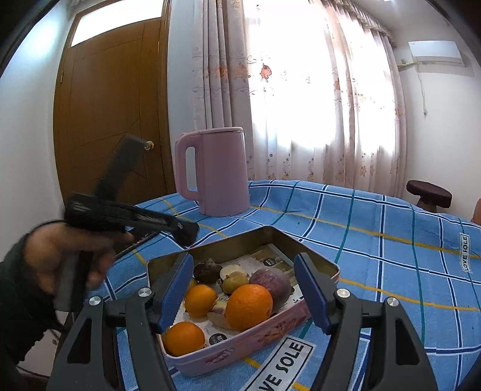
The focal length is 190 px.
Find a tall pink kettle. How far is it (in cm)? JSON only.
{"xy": [221, 167], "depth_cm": 42.2}
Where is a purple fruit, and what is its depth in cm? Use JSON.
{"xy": [271, 278], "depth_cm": 17.7}
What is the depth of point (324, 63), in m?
0.966
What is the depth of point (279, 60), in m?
0.907
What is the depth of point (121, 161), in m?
0.157
